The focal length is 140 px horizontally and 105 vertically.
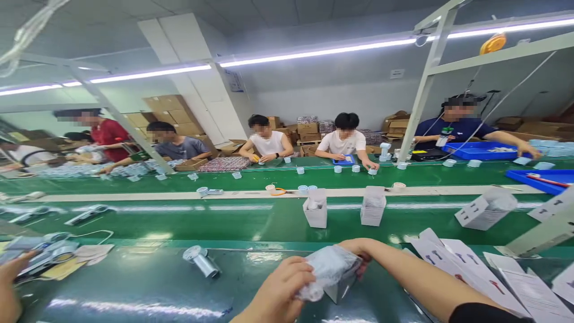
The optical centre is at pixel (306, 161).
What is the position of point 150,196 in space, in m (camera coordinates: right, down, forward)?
(-1.052, 0.315, 0.958)

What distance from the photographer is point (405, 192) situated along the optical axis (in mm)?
808

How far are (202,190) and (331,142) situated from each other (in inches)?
47.87

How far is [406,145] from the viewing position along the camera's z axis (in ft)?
3.355

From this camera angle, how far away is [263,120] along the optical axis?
1234 millimetres

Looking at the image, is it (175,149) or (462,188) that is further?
(175,149)

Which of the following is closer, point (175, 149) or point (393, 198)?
point (393, 198)

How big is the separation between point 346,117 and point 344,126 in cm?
9.4

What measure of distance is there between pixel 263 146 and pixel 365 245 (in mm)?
1522

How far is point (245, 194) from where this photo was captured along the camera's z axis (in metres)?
0.928

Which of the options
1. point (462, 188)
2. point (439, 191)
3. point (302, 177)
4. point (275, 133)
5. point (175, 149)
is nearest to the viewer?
point (462, 188)

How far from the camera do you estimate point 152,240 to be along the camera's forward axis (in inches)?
26.32

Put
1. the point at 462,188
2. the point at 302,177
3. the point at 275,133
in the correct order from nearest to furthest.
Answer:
the point at 462,188, the point at 302,177, the point at 275,133

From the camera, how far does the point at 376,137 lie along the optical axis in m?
3.580

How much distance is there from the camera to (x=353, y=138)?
1388 mm

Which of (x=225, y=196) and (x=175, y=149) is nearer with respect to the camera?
(x=225, y=196)

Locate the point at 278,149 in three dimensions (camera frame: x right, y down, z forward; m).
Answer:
(-0.309, -0.174, 1.569)

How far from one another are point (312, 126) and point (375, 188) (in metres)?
3.213

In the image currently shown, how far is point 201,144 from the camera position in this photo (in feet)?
5.951

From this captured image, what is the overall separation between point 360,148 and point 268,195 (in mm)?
989

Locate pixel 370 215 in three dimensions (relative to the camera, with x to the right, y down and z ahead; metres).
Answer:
(0.275, 0.310, 0.610)

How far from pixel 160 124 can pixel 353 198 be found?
2.189 metres

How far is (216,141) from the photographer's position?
13.142 ft
